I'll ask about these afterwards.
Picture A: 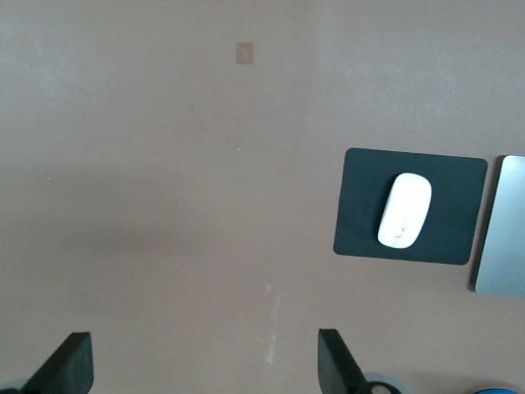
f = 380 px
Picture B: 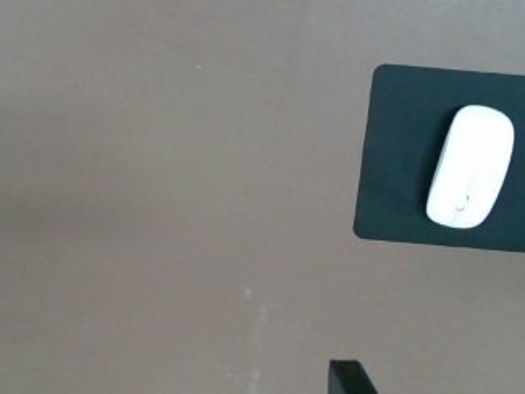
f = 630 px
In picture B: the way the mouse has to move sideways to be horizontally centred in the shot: left.
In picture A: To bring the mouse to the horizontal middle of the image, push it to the left.
